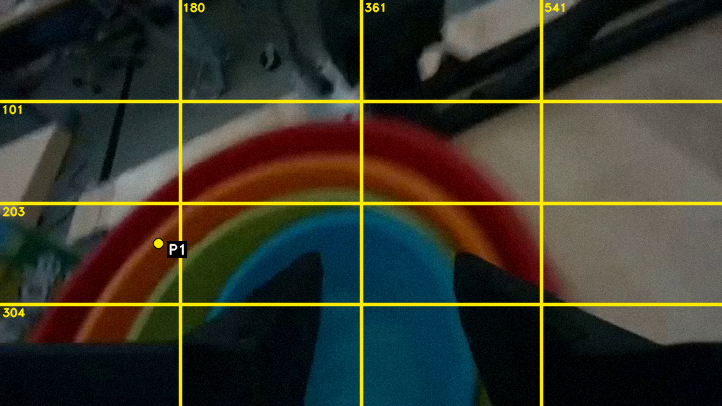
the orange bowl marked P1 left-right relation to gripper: Left
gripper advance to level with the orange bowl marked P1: 9.3 centimetres
